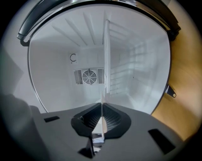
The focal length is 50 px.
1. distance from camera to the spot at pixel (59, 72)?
Approx. 18.5 cm.
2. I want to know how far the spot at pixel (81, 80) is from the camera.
Approx. 27.6 cm.
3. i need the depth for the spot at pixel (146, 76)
Approx. 15.2 cm.
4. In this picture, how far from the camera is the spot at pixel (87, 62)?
Approx. 24.6 cm.
